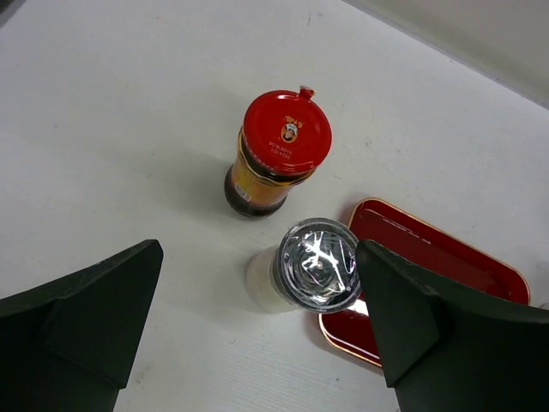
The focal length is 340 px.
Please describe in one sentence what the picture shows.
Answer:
Two dark gripper fingers frame a view of a red-capped container, a container with a clear, shiny top, and a red tray with a gold-coloured rim on a pale surface.
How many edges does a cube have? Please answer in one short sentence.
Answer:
A cube has twelve edges.
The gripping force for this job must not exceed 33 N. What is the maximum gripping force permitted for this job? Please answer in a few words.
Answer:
33 N at most.
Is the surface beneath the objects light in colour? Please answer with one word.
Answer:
Yes
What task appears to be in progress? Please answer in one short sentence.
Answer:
The gripper appears to be positioned to handle the containers near the tray.
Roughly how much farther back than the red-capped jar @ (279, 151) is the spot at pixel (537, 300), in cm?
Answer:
By about 18.3 cm.
